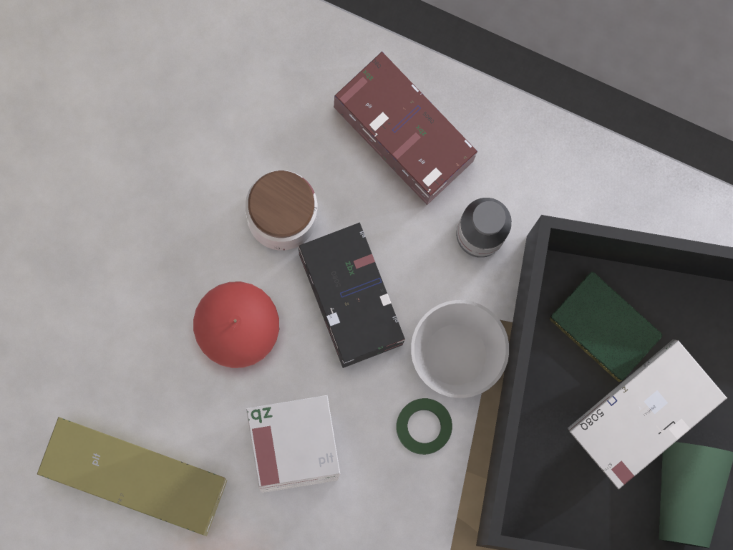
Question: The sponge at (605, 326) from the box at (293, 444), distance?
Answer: ~0.36 meters

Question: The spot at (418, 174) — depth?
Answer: Approximately 2.70 meters.

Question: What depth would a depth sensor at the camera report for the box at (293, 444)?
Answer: Its depth is about 2.55 meters.

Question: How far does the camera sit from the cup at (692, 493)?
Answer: The cup at (692, 493) sits about 2.68 meters away.

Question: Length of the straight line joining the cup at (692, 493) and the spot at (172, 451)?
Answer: Looks like 0.49 meters.

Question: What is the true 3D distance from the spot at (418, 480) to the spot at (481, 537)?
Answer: I'd say 0.10 meters.

